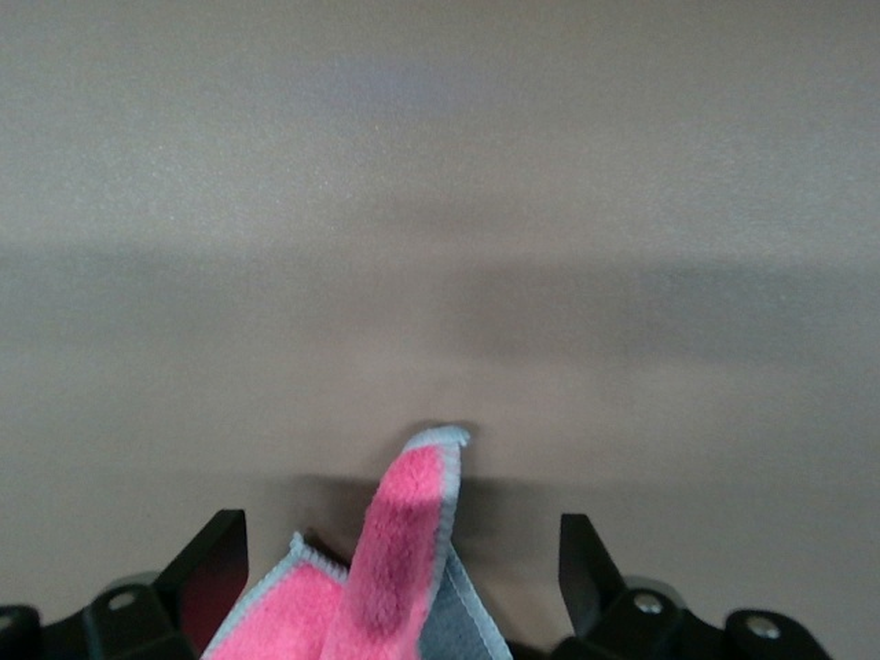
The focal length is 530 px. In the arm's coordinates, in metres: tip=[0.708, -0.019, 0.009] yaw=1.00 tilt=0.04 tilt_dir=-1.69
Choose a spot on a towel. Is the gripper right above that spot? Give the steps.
Towel: pixel (396, 552)
Spot straight below the gripper: (408, 525)
Offset right in the image ≈ -0.003 m
Offset up in the image ≈ -0.002 m
Image right, in the arm's axes = (cos(yaw), sin(yaw)) = (cos(1.00), sin(1.00)) = (0.540, 0.841)
Image up, in the arm's axes = (-sin(yaw), cos(yaw)) = (-0.841, 0.540)
Move = offset right · image right + offset up · image up = -0.003 · (0.540, 0.841) + (-0.002) · (-0.841, 0.540) = (0.000, -0.004) m
Goal = tip + move = (0.708, -0.019) + (0.000, -0.004) = (0.708, -0.023) m
Length of the move = √(0.000² + (-0.004)²) = 0.004 m
Lined up (within 0.02 m)? 0.004 < 0.02, so yes
